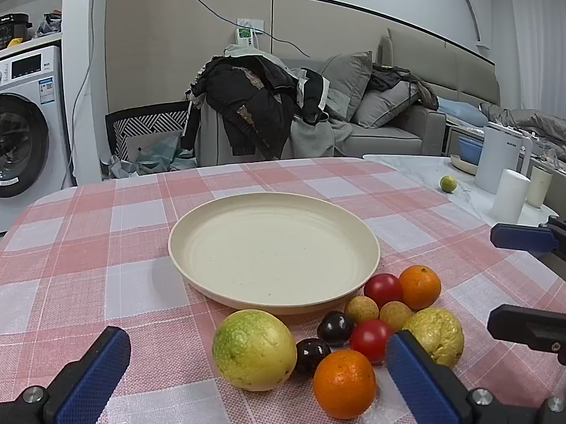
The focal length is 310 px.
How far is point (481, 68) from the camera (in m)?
2.118
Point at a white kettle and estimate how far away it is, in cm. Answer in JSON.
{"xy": [496, 158], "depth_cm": 72.4}
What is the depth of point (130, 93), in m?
1.542
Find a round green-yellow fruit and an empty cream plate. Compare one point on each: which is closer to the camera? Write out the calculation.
Round green-yellow fruit: pixel (254, 350), depth ~ 15.2 cm
Empty cream plate: pixel (273, 250), depth ~ 30.2 cm
Comparison: 15.2 < 30.2
Closer to the camera: round green-yellow fruit
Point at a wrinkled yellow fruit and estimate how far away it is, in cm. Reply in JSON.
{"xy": [437, 335], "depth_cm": 15.2}
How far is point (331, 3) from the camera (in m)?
1.583
